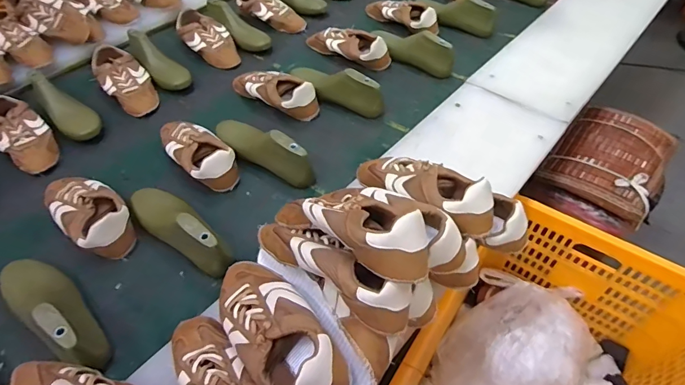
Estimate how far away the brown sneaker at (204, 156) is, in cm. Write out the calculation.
Opposite edges: (164, 124), (237, 184)
Physical size across the line of sight ≈ 19.4 cm
Apparent size = √((237 - 164)² + (184 - 124)²) = 94 px
Focal length ≈ 420 px
Distance from the camera = focal length · physical size / apparent size = 420 · 19.4 / 94 = 86.7 cm
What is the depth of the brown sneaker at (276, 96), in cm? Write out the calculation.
Opposite edges: (235, 77), (319, 113)
Physical size across the line of sight ≈ 21.5 cm
Apparent size = √((319 - 235)² + (113 - 77)²) = 91 px
Distance from the camera = focal length · physical size / apparent size = 420 · 21.5 / 91 = 99.2 cm
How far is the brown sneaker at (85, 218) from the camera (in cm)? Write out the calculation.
Opposite edges: (52, 182), (130, 252)
Physical size across the line of sight ≈ 19.3 cm
Apparent size = √((130 - 52)² + (252 - 182)²) = 105 px
Distance from the camera = focal length · physical size / apparent size = 420 · 19.3 / 105 = 77.2 cm
